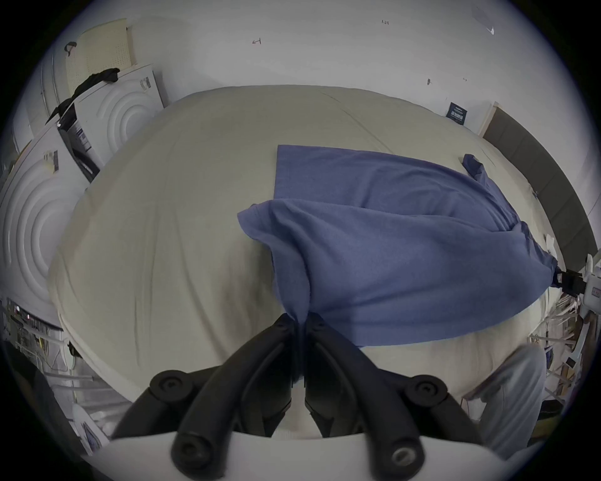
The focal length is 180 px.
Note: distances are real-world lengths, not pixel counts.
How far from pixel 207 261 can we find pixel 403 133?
0.50 meters

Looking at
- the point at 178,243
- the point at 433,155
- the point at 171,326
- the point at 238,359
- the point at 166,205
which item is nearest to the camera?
the point at 238,359

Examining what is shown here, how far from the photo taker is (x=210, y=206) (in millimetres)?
211

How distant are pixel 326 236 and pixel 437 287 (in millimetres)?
131

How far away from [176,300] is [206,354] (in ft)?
0.21

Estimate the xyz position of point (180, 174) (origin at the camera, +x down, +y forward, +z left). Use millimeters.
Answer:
(-117, 250, 211)

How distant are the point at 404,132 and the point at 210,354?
1.895 ft

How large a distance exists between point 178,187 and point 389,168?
337mm

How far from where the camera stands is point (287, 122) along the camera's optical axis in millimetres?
340

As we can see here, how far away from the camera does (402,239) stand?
0.16 metres

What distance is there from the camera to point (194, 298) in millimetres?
152

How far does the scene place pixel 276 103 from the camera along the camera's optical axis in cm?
42.3

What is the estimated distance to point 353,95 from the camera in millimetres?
548

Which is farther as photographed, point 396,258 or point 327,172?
point 327,172

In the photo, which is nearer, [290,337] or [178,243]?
[290,337]

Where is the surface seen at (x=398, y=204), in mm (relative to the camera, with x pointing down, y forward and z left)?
(-47, 204, -126)

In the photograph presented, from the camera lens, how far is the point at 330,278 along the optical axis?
13.7 centimetres

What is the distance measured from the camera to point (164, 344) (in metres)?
0.12

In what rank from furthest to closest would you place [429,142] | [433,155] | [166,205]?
[429,142], [433,155], [166,205]

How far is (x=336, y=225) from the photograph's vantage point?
6.43 inches

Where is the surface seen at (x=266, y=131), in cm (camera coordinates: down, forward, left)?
(-22.6, 31.6, 7.1)

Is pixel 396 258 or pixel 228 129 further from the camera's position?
pixel 228 129

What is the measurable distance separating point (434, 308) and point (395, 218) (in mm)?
102
